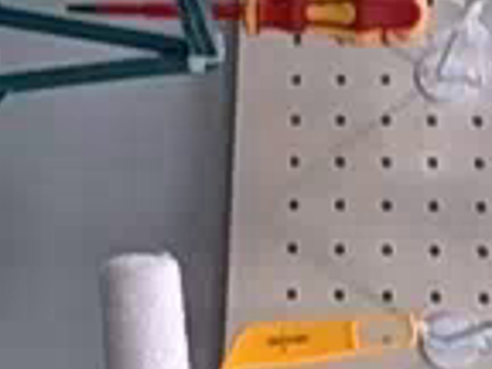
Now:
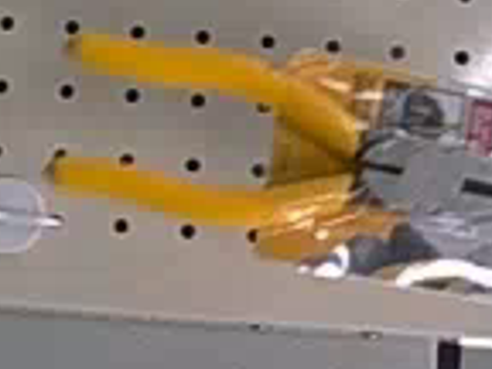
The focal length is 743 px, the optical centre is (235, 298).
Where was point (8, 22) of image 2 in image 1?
out of view
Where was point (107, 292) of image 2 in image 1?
out of view
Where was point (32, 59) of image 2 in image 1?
out of view
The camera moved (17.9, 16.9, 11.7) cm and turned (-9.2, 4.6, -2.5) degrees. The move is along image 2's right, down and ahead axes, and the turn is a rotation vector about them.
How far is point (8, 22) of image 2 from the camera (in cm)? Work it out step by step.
In image 1: out of view, so can't triangulate
Estimated depth ~ 33.0 cm
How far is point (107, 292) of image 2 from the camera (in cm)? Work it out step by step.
In image 1: out of view, so can't triangulate
Estimated depth ~ 32.0 cm
